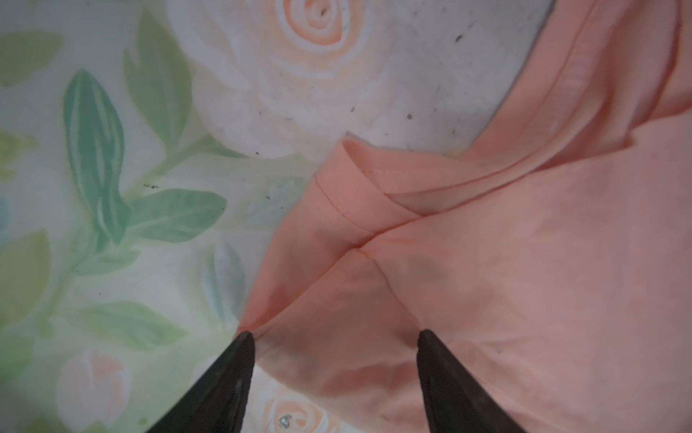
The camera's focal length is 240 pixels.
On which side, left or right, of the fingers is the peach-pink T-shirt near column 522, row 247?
right
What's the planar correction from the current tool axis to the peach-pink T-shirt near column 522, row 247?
0.081 m right, 0.027 m up
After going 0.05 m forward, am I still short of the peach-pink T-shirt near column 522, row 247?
no
